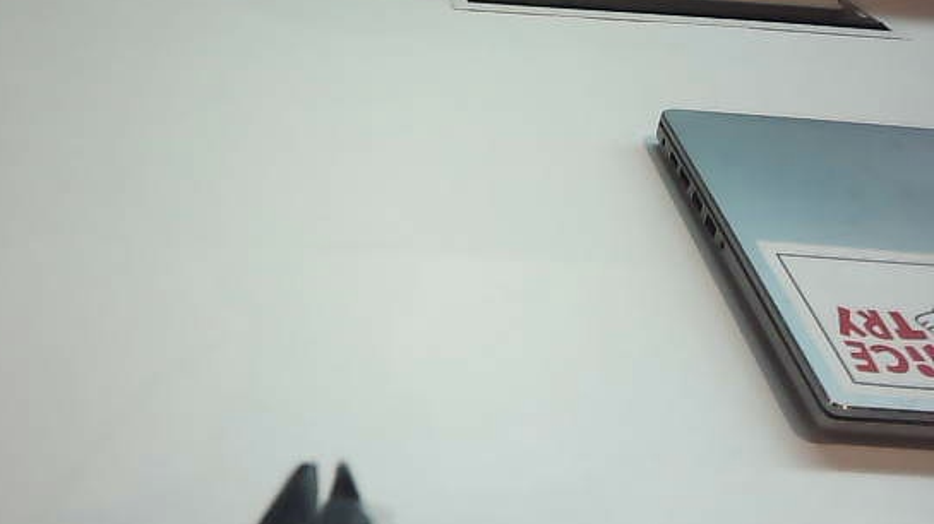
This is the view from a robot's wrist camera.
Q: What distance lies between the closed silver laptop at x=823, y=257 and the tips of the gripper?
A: About 32.2 cm
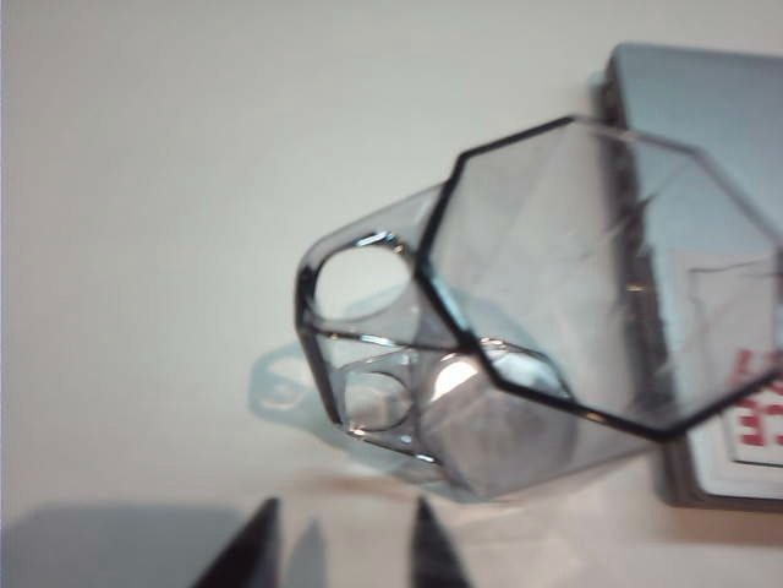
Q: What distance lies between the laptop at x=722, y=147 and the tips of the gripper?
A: About 24.5 cm
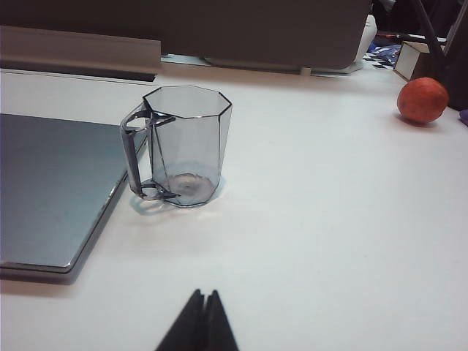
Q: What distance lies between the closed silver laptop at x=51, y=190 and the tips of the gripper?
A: About 26.6 cm
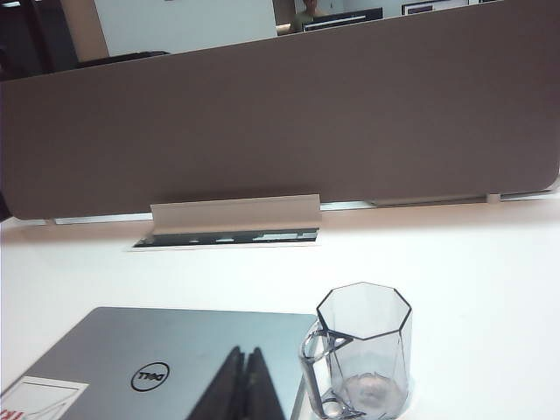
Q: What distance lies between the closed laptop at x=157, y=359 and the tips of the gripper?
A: About 39.4 cm
